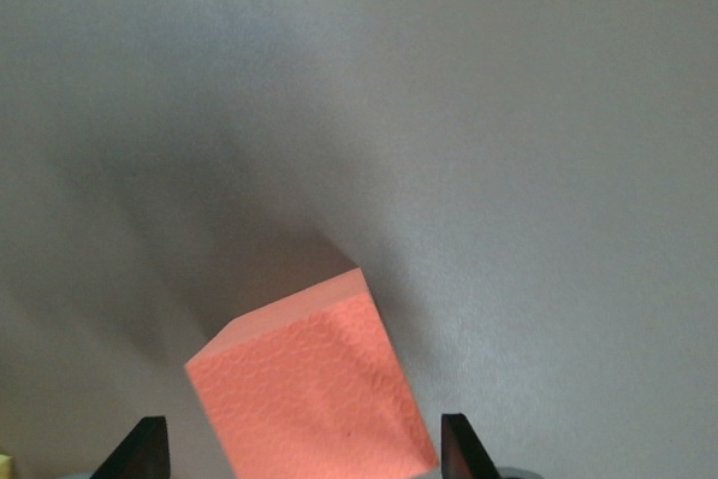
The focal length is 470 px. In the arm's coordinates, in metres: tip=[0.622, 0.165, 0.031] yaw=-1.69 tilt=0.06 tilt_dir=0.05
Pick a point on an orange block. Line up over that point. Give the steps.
Orange block: at (315, 412)
Where the gripper would land: (305, 420)
Gap right in the image ~ 0.005 m
Gap up in the image ~ 0.016 m
Image right, in the arm's axes = (cos(yaw), sin(yaw)) = (cos(-1.69), sin(-1.69)) = (-0.119, -0.993)
Image up, in the arm's axes = (-sin(yaw), cos(yaw)) = (0.993, -0.119)
Move = gap right * image right + gap up * image up = 0.005 * (-0.119, -0.993) + 0.016 * (0.993, -0.119) = (0.015, -0.007) m
New position = tip + move = (0.622, 0.165) + (0.015, -0.007) = (0.637, 0.158) m
Distance to move = sqrt(0.015**2 + (-0.007)**2) = 0.017 m
Lined up before the move (within 0.02 m)? 0.017 < 0.02, so yes
